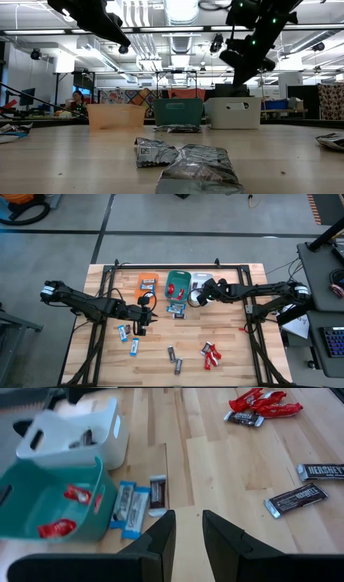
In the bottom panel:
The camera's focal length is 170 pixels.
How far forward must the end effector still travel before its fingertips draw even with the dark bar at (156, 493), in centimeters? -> The dark bar at (156, 493) is 19.3 centimeters ahead.
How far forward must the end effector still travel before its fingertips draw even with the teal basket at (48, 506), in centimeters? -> The teal basket at (48, 506) is 22.0 centimeters ahead.
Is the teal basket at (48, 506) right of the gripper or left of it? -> left
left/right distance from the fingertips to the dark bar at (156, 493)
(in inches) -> That's 1.6 inches to the left.
